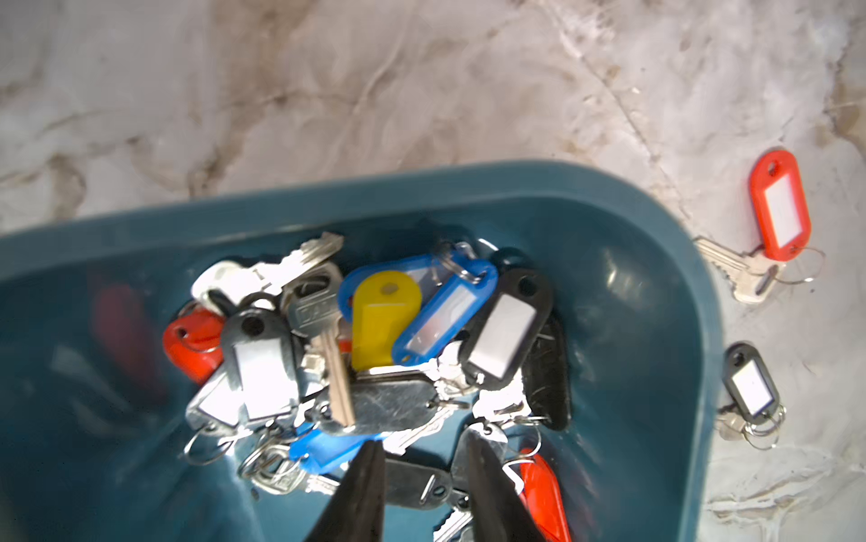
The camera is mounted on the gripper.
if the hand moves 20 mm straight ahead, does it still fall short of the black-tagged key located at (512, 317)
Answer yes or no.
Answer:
Yes
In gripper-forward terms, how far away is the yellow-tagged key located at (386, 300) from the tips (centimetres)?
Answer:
2.3 cm
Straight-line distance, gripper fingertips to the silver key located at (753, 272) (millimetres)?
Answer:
170 mm
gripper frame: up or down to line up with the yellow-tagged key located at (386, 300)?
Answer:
Up
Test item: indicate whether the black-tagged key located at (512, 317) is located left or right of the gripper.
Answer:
Right
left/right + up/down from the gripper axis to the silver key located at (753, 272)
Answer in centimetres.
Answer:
15.3 cm to the right and 2.7 cm up
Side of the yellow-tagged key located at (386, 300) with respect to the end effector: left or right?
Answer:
Left
